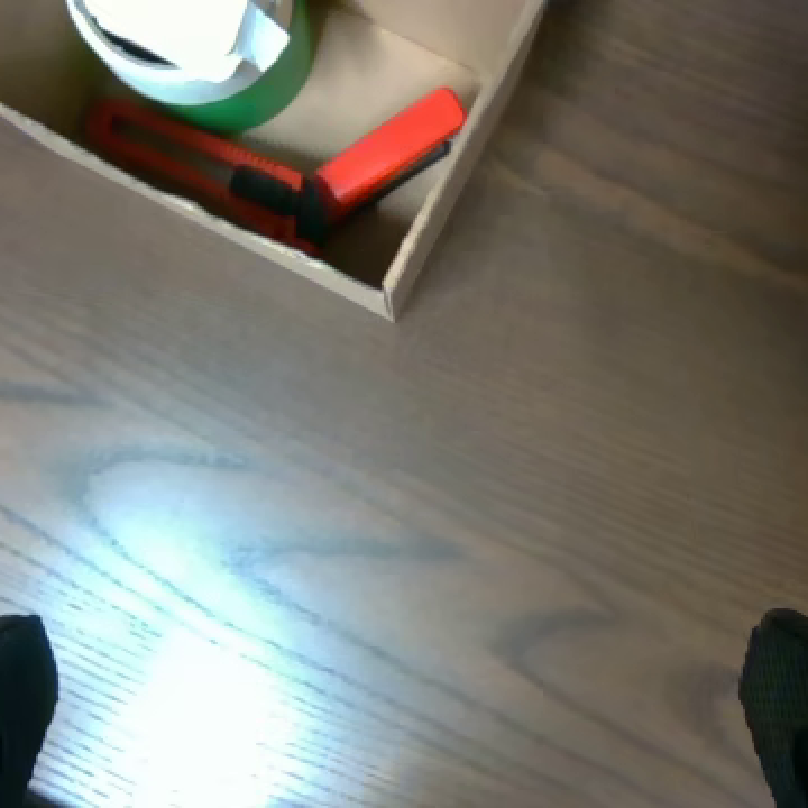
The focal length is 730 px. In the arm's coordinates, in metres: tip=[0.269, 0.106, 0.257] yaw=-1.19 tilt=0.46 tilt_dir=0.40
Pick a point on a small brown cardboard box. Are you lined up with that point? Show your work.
Small brown cardboard box: at (402, 48)
Where the gripper would land: (401, 486)
Offset right in the picture ≈ 0.000 m
Offset up in the picture ≈ 0.219 m
Picture right, in the arm's axes = (cos(yaw), sin(yaw)) = (cos(-1.19), sin(-1.19)) = (0.372, -0.928)
Picture up, in the arm's axes = (-sin(yaw), cos(yaw)) = (0.928, 0.372)
Move = offset right × picture right + offset up × picture up = 0.000 × (0.372, -0.928) + 0.219 × (0.928, 0.372) = (0.203, 0.081) m
Goal = tip + move = (0.269, 0.106) + (0.203, 0.081) = (0.472, 0.187) m
Length of the move = √(0.203² + 0.081²) = 0.219 m
Lined up (within 0.02 m)? 0.219 ≥ 0.02, so no
